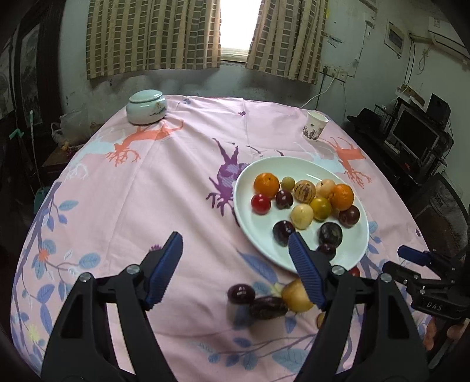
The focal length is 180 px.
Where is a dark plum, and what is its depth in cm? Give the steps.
Pixel: (283, 232)
Edges: (276, 242), (288, 221)
Size in the image = √((288 − 276)² + (242 − 221)²) = 24 px
Actual size ≈ 3.4 cm
Distance from the camera = focal length × actual size / size in the image = 180 × 3.4 / 24 = 25.5 cm
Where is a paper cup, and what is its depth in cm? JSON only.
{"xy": [315, 129], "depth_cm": 48.2}
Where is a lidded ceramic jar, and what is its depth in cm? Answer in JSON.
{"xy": [146, 107], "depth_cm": 44.0}
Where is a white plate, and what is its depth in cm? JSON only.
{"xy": [258, 232], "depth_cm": 25.8}
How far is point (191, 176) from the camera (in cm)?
33.2
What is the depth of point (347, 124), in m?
1.221
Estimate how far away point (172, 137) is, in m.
0.413
